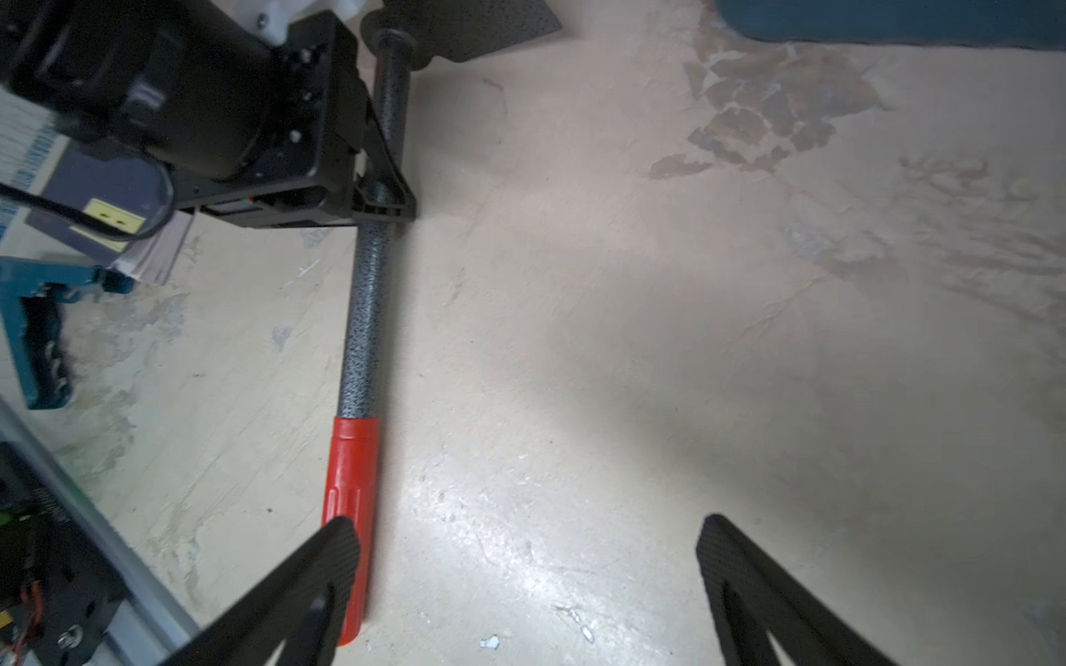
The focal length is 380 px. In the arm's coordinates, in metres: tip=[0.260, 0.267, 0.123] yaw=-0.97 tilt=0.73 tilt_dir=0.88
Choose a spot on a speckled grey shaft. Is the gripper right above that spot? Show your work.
Speckled grey shaft: pixel (370, 310)
Spot straight below the gripper: (579, 480)
Offset right in the image ≈ -0.121 m
Offset up in the image ≈ 0.089 m
Image right, in the arm's axes = (cos(yaw), sin(yaw)) = (cos(-0.97), sin(-0.97)) = (0.565, -0.825)
Image up, in the arm's axes = (-sin(yaw), cos(yaw)) = (0.825, 0.565)
Move = offset right × image right + offset up × image up = -0.121 × (0.565, -0.825) + 0.089 × (0.825, 0.565) = (0.005, 0.150) m
Goal = tip + move = (0.260, 0.267) + (0.005, 0.150) = (0.265, 0.417) m
Length of the move = √(0.005² + 0.150²) = 0.150 m
Lined up (within 0.02 m)? 0.150 ≥ 0.02, so no
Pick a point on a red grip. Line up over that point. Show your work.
Red grip: pixel (348, 479)
Spot straight below the gripper: (579, 480)
Offset right in the image ≈ -0.129 m
Offset up in the image ≈ -0.003 m
Image right, in the arm's axes = (cos(yaw), sin(yaw)) = (cos(-0.97), sin(-0.97)) = (0.565, -0.825)
Image up, in the arm's axes = (-sin(yaw), cos(yaw)) = (0.825, 0.565)
Move = offset right × image right + offset up × image up = -0.129 × (0.565, -0.825) + (-0.003) × (0.825, 0.565) = (-0.075, 0.105) m
Goal = tip + move = (0.260, 0.267) + (-0.075, 0.105) = (0.185, 0.372) m
Length of the move = √((-0.075)² + 0.105²) = 0.129 m
Lined up before moving (within 0.02 m)? 0.129 ≥ 0.02, so no
